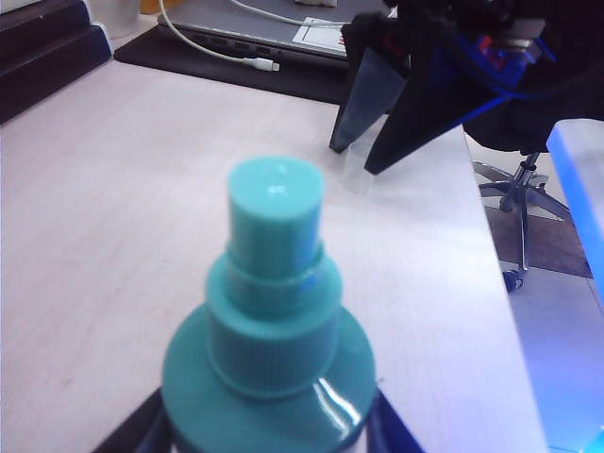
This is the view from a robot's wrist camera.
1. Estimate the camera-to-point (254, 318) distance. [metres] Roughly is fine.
0.07
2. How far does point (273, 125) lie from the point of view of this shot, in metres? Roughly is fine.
0.32
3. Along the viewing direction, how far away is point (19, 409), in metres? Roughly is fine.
0.14
